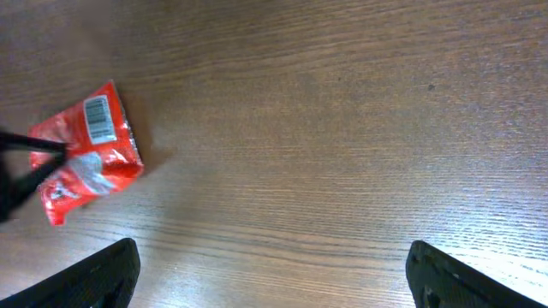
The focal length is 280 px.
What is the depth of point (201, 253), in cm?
28.5
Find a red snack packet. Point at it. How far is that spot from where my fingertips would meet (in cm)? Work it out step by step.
Where the fingertips would meet: at (270, 254), depth ~ 9.5 cm
Red snack packet: at (104, 167), depth ~ 28.6 cm
Ahead = object depth - fingertip depth = 28.6 - 9.5 = 19.1 cm
Right of the fingertips ~ -17.3 cm
Down from the fingertips ~ -2.0 cm
Total distance = sqrt(ahead**2 + right**2 + down**2) = sqrt(19.1**2 + (-17.3)**2 + (-2.0)**2) = 25.8 cm
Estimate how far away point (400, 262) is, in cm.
22.4
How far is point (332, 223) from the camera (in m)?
0.237
